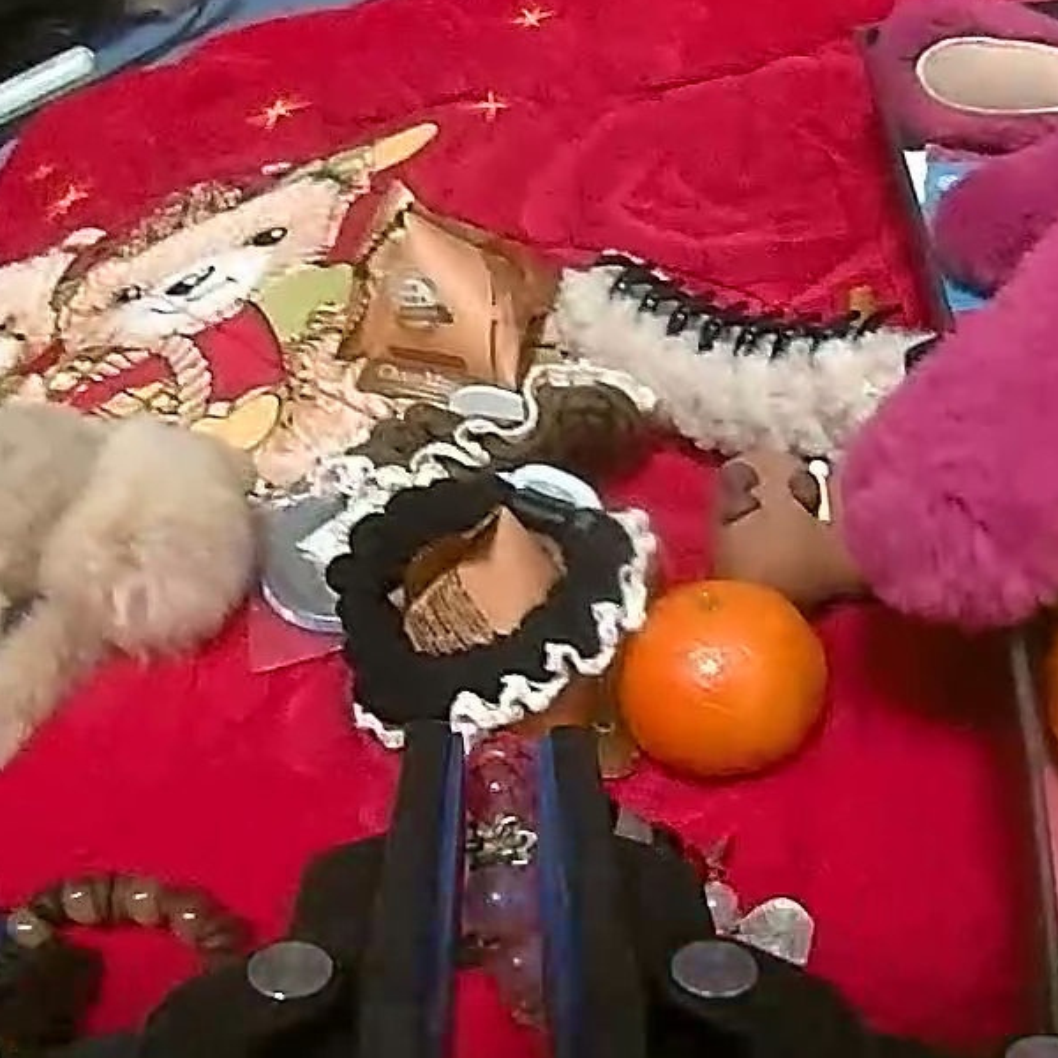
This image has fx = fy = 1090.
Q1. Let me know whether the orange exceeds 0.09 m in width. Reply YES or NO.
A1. NO

